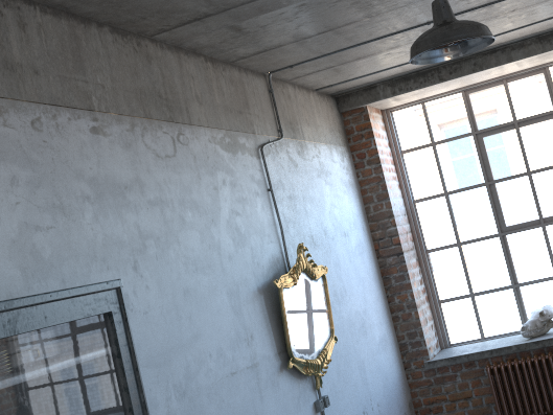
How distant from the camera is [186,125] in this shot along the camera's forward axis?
645 cm

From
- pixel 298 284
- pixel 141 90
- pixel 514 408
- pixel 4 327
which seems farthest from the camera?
pixel 514 408

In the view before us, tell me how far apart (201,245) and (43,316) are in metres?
2.80

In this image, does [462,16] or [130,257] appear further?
[462,16]

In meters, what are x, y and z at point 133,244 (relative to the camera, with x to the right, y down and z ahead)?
(-0.83, 0.21, 5.38)

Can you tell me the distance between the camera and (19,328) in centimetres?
330

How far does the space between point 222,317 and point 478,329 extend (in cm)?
524

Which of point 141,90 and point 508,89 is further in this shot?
point 508,89

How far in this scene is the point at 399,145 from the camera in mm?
10941

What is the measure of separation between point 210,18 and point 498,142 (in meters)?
5.36

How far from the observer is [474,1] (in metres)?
7.40

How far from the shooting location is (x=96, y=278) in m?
4.94

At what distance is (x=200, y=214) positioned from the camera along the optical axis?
631 centimetres

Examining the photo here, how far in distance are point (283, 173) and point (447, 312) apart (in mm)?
3655

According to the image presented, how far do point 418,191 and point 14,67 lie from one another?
692cm

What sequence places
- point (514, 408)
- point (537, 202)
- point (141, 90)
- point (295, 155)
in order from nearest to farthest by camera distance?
point (141, 90) → point (295, 155) → point (514, 408) → point (537, 202)

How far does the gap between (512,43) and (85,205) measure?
6.06 meters

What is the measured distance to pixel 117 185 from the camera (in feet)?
17.6

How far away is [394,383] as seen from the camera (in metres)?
9.72

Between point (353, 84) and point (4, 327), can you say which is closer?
point (4, 327)

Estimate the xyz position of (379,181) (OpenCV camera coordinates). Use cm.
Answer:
(115, -29, 1026)

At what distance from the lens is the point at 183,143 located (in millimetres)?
6336

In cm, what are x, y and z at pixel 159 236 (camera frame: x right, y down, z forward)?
(-72, 18, 570)
